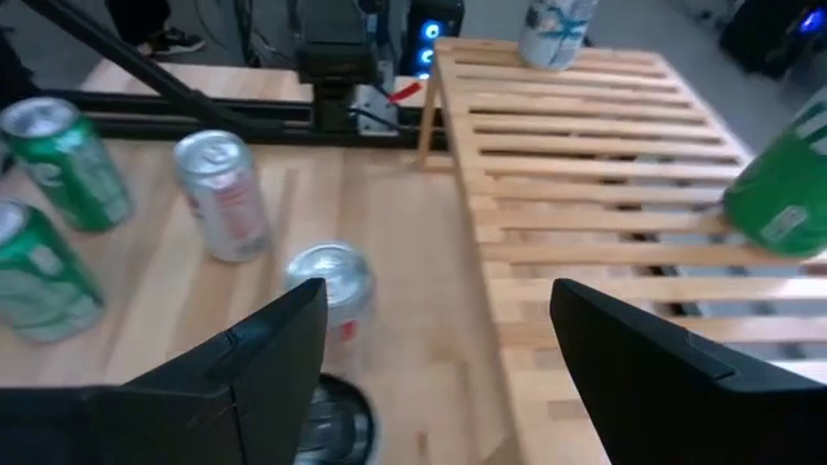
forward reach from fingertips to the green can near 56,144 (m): 0.256
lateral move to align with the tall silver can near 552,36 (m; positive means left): -0.116
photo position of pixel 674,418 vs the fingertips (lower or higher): lower
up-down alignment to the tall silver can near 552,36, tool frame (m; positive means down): -0.085
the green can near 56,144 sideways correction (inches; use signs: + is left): 12.2
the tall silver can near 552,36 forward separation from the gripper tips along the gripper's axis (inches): 12.5
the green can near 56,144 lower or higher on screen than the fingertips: higher
